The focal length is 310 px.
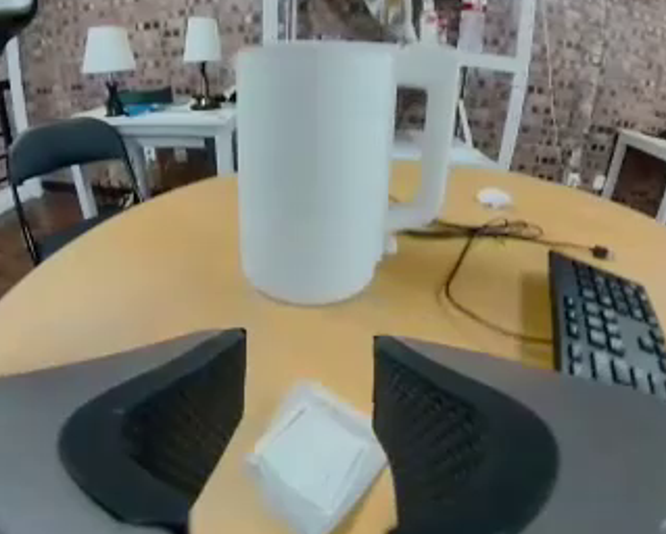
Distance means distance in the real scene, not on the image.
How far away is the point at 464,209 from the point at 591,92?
6.124 feet

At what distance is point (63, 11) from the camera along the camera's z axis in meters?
1.19

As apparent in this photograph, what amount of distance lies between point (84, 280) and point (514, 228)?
537 mm

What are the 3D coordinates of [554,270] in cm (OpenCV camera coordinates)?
(21.6, 1.3, 28.3)

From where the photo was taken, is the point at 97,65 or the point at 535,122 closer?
the point at 97,65

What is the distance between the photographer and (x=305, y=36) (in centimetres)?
133.6

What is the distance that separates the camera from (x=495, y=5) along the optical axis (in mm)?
1183

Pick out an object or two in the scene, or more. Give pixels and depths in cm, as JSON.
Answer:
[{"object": "tea bag", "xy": [316, 459], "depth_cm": 18.3}, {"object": "teapot", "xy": [316, 174], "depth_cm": 21.2}]

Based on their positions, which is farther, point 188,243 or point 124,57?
point 124,57

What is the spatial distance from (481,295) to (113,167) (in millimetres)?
2370

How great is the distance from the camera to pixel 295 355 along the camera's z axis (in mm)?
245

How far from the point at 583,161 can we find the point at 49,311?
2.43m

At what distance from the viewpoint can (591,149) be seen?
1601 mm

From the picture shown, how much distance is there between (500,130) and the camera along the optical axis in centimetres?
158.8

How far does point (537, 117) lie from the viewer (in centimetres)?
152.4

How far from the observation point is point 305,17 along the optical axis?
1.28 meters

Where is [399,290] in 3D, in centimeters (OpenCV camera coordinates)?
(6.5, 2.4, 31.2)

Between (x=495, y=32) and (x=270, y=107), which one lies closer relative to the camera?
(x=270, y=107)
